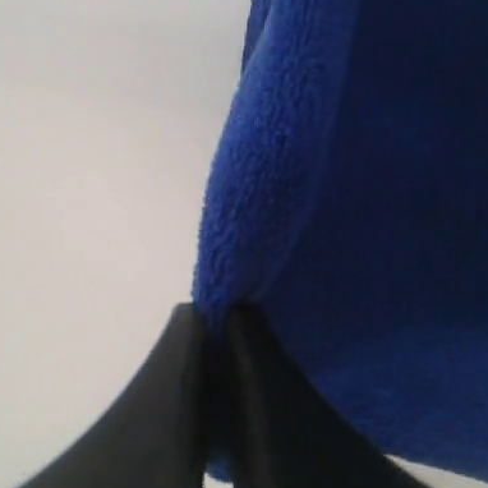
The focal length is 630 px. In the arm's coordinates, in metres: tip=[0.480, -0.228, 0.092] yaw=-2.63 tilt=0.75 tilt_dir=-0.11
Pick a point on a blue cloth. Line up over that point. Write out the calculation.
Blue cloth: pixel (378, 119)
Spot straight below the gripper: (378, 301)
Error right in the image ≈ 0.015 m
Error up in the image ≈ 0.048 m
Image right, in the arm's axes = (cos(yaw), sin(yaw)) = (cos(-2.63), sin(-2.63)) = (-0.872, -0.490)
Image up, in the arm's axes = (-sin(yaw), cos(yaw)) = (0.490, -0.872)
Move = error right · image right + error up · image up = 0.015 · (-0.872, -0.490) + 0.048 · (0.490, -0.872) = (0.010, -0.049) m
New position = tip + move = (0.480, -0.228) + (0.010, -0.049) = (0.490, -0.277) m
Distance to move = √(0.010² + (-0.049)²) = 0.050 m
Lined up before moving (within 0.02 m)? 0.050 ≥ 0.02, so no
